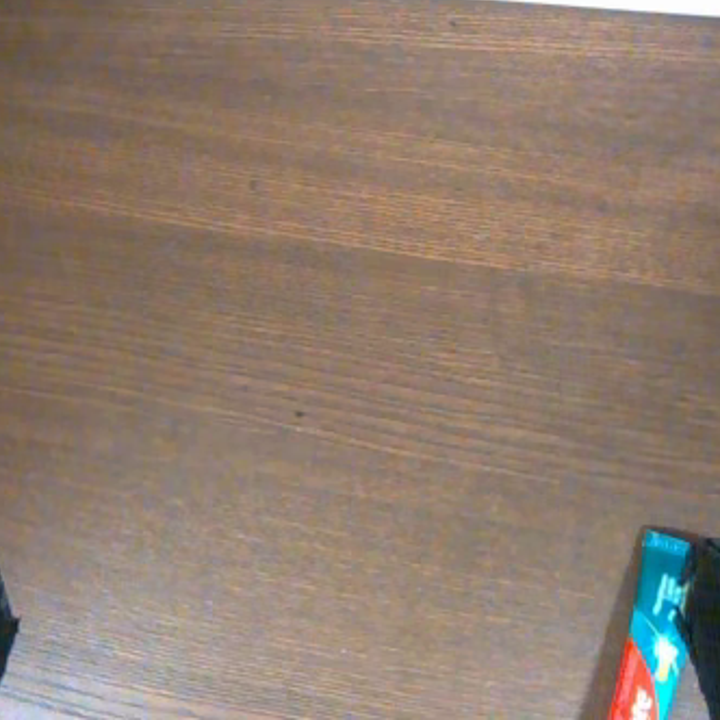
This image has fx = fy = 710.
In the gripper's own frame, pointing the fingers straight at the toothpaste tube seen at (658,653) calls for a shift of 14.1 centimetres to the right and 20.4 centimetres down.
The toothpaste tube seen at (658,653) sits 29.2 centimetres from the gripper's fingertips.
